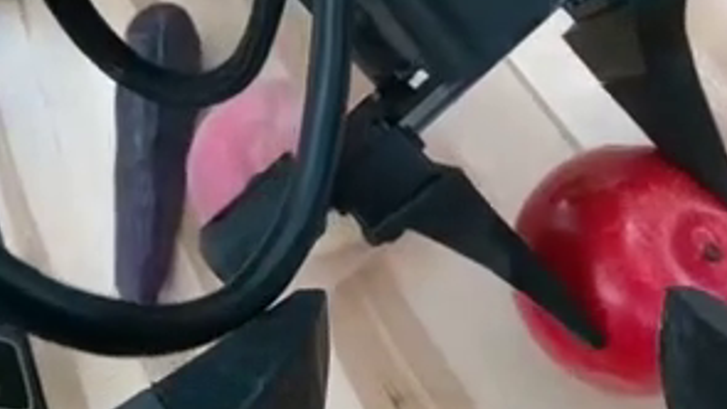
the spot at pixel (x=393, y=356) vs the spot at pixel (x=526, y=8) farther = spot at pixel (x=393, y=356)
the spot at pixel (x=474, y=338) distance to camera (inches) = 12.5
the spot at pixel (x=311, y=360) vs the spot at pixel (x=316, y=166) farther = spot at pixel (x=316, y=166)
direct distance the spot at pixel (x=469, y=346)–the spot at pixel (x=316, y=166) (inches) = 8.4
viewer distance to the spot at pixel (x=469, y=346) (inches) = 12.5
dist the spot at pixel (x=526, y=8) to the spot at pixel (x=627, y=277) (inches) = 4.2
